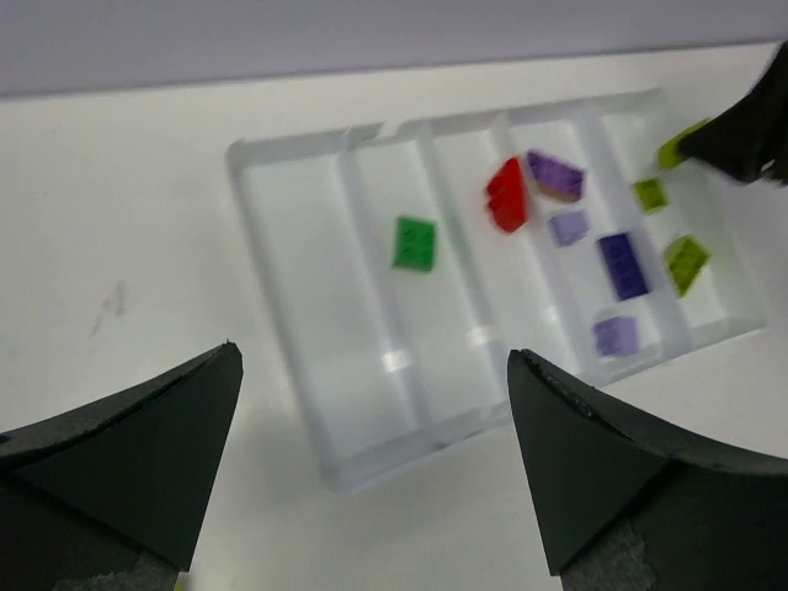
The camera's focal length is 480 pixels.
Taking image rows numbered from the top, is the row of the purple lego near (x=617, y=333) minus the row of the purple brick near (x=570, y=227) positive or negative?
positive
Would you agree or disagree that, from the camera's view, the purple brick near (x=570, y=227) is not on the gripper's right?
disagree
